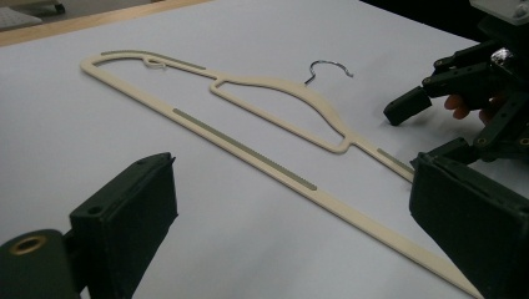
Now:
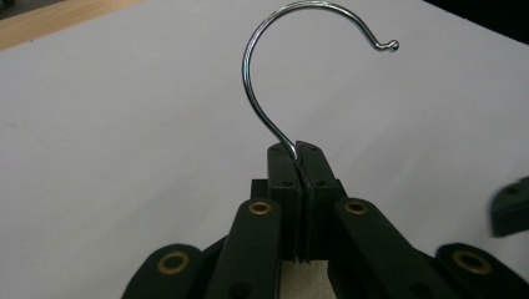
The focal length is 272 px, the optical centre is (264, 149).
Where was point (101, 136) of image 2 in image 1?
[189, 62]
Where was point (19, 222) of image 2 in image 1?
[149, 93]
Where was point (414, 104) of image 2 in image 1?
[387, 59]
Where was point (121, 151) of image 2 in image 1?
[203, 68]
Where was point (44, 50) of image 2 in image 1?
[142, 23]
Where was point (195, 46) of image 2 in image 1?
[240, 26]
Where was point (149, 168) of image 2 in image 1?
[221, 76]
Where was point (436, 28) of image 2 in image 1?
[401, 26]
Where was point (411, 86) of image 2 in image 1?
[384, 51]
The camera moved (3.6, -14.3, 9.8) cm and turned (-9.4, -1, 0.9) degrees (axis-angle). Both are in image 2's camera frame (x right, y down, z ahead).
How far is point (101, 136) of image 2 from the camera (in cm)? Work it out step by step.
Match in image 1: (189, 62)
Lens distortion: small
Without the rotation = (189, 62) rotated by (9.4, 1, -0.9) degrees = (187, 11)
Disparity in y = 11 - 136 = -125 px
Pixels from centre = 11 - 149 = -138 px
Depth = (focal length · move down - pixels from centre · move ahead) / disparity = (272 · (-14.3) - (-138) · 9.8) / (-125) = (-3889.6 - (-1352.4)) / (-125) = -2537.2 / (-125) = 20.3 cm
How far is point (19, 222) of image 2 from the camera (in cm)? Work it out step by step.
Match in image 1: (149, 93)
Lens distortion: small
Without the rotation = (149, 93) rotated by (9.4, 1, -0.9) degrees = (148, 47)
Disparity in y = 47 - 222 = -175 px
Pixels from centre = 47 - 149 = -102 px
Depth = (focal length · move down - pixels from centre · move ahead) / disparity = (272 · (-14.3) - (-102) · 9.8) / (-175) = (-3889.6 - (-999.6)) / (-175) = -2890 / (-175) = 16.5 cm
